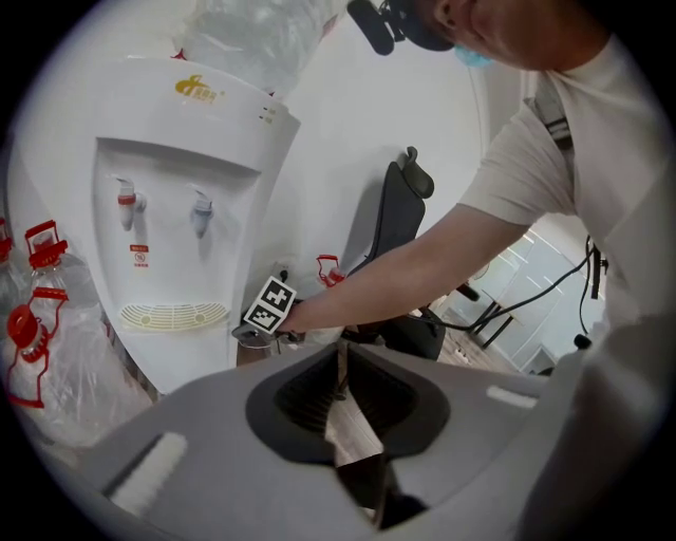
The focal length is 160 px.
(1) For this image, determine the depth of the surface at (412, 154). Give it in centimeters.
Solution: about 59.5 centimeters
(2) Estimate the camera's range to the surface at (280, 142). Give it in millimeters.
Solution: about 182 millimeters
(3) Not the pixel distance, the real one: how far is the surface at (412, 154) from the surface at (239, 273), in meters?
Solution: about 0.808 meters
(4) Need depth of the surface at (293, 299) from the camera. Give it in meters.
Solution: about 0.321 meters
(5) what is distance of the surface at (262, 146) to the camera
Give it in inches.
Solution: about 6.8 inches
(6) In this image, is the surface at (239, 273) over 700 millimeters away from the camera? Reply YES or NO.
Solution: NO
